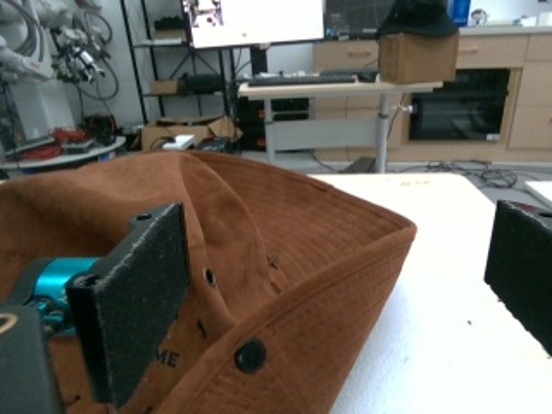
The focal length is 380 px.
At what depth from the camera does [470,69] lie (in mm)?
2430

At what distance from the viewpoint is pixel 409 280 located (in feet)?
0.918

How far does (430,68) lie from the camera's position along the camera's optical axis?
4.683ft

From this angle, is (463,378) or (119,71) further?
(119,71)

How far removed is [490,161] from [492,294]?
2.746 metres

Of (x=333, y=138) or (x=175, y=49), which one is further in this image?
(x=175, y=49)

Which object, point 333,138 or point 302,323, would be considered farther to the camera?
point 333,138

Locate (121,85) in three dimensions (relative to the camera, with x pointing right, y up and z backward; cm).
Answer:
(-135.0, 106.9, -336.5)

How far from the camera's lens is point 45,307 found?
72 mm

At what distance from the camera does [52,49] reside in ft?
9.305

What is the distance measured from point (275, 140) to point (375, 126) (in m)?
0.552

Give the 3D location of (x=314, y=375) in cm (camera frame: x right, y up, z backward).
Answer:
(1.7, -7.1, -15.7)

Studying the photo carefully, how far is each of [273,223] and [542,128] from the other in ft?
9.219

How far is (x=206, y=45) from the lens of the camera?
1.728m

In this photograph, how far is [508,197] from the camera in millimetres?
2043

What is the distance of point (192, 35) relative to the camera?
5.613ft

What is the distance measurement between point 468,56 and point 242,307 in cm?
268.0

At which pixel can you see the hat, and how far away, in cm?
[218,259], 20.9 cm
